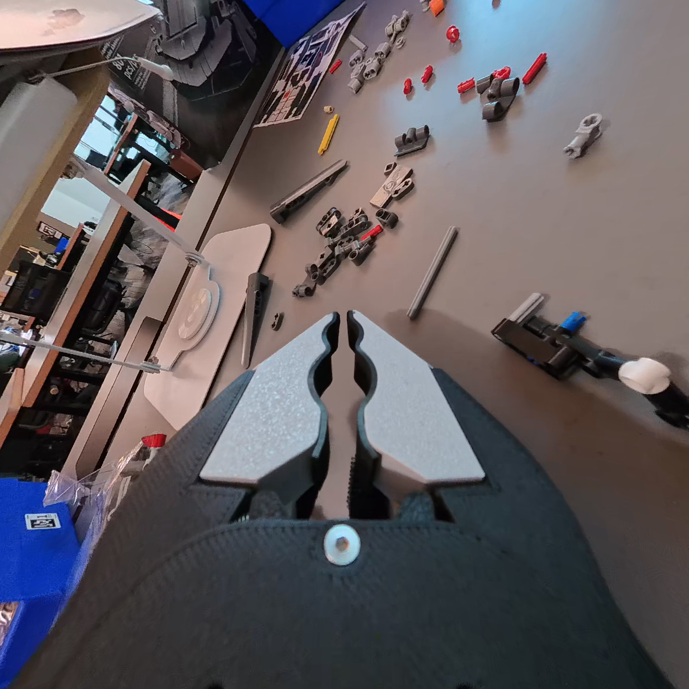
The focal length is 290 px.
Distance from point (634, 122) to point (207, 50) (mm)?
I get 585 mm.
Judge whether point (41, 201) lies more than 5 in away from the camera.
yes
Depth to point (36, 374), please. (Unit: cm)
I'd say 126.1 cm.
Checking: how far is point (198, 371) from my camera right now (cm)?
29.1 cm or so.
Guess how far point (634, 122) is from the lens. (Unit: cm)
I'd say 12.4 cm.
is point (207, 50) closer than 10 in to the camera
no
